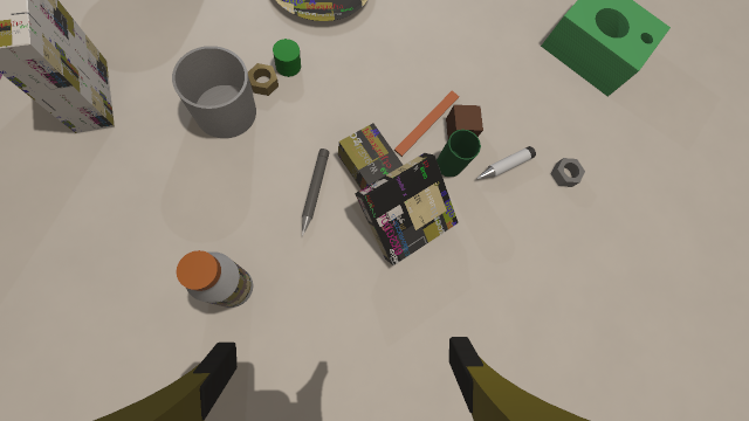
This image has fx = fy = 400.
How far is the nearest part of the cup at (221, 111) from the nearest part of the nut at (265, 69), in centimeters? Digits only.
0.5
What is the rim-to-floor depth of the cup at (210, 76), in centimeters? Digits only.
6.5
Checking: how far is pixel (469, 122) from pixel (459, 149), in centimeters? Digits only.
3.4
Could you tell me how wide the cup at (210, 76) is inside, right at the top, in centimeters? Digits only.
7.0
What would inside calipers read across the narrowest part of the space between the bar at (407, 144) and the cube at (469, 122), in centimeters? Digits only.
0.7
